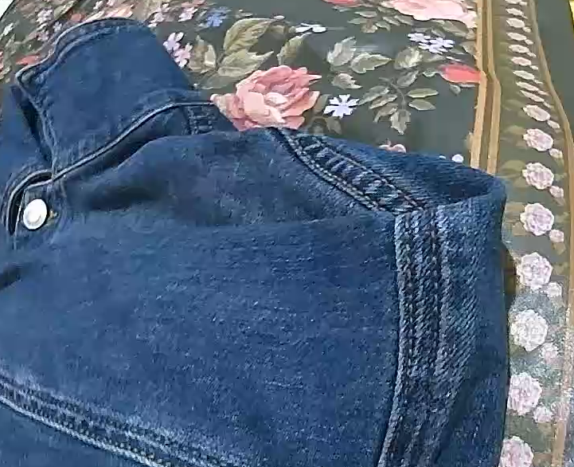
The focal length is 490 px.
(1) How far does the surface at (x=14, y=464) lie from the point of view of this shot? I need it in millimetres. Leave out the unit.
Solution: 132
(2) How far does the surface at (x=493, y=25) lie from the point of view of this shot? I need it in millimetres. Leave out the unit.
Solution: 265
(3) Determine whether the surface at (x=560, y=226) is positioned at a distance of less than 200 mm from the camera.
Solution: Yes.
